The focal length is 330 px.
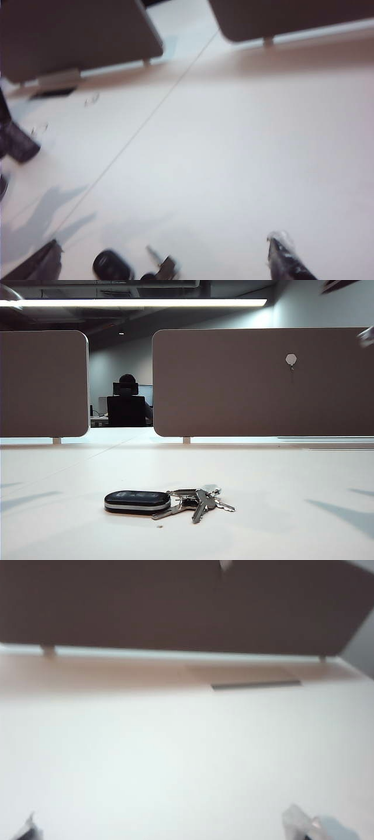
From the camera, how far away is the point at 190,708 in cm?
65.7

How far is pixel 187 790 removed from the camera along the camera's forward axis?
467 mm

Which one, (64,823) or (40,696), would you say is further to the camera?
(40,696)

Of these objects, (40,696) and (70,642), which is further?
(70,642)

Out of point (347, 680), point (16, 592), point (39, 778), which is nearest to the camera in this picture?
point (39, 778)

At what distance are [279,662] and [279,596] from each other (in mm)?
313

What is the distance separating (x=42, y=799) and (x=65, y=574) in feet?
1.149

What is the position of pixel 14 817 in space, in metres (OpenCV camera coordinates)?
(-0.182, 0.125, 0.350)

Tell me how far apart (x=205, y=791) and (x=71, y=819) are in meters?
0.188

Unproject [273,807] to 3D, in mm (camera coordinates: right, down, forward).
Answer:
(133, 166, 496)

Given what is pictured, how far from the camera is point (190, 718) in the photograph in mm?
626

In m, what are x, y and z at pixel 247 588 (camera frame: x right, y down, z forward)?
(0.139, -0.256, 0.757)

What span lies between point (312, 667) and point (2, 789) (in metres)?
1.057

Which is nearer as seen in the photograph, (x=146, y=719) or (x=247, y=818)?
(x=247, y=818)

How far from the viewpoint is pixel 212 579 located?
69.2cm

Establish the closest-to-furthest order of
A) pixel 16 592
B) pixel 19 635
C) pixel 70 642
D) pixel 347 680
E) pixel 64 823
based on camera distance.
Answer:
pixel 64 823
pixel 16 592
pixel 19 635
pixel 70 642
pixel 347 680

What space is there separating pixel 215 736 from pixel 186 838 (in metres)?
0.237

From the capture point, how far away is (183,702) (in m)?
0.670

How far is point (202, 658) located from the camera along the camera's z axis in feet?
2.925

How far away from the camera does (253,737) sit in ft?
2.122

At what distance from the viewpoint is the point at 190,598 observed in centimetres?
69.0

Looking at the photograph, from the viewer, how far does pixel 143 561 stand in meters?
0.590

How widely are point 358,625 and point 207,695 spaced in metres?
0.688
